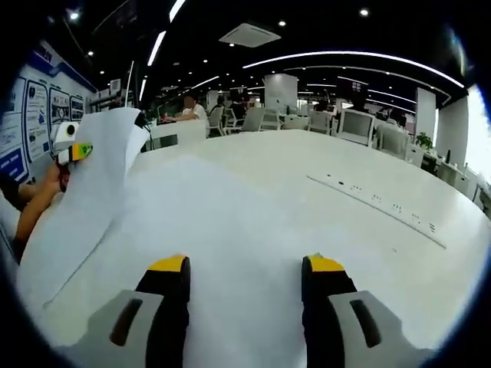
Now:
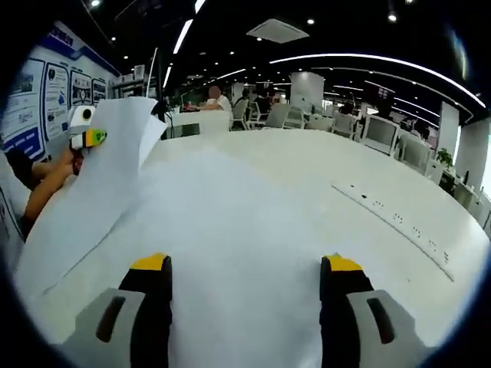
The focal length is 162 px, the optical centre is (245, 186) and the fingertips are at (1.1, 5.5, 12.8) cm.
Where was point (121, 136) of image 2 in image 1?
[106, 147]
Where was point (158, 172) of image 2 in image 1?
[140, 184]
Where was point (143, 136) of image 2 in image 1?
[128, 144]
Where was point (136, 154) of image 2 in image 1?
[123, 162]
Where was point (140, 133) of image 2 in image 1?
[125, 141]
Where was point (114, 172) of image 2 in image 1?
[101, 183]
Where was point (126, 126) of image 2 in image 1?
[110, 136]
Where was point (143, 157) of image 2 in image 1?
[129, 165]
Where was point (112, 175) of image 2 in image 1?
[99, 185]
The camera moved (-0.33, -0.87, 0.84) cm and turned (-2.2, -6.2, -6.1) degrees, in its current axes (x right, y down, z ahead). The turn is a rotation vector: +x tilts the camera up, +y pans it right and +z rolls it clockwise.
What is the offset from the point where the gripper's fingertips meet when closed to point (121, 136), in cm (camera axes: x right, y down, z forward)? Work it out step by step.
In image 1: (106, 147)
Lens distortion: too large to triangulate
Estimated depth ≈ 13.4 cm
Right of the camera ≈ -13.8 cm
Down from the camera ≈ -5.6 cm
From the fingertips = (right, down, depth) - fingertips = (-13.8, -5.6, 13.4) - (1.1, 5.5, 12.8) = (-14.9, -11.1, 0.6) cm
Between the fingers? no
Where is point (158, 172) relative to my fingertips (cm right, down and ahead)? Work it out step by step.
In image 1: (140, 184)
Lens distortion: too large to triangulate
Estimated depth ≈ 26.6 cm
Right of the camera ≈ -16.0 cm
Down from the camera ≈ -2.4 cm
From the fingertips = (right, down, depth) - fingertips = (-16.0, -2.4, 26.6) - (1.1, 5.5, 12.8) = (-17.1, -7.9, 13.8) cm
Between the fingers? no
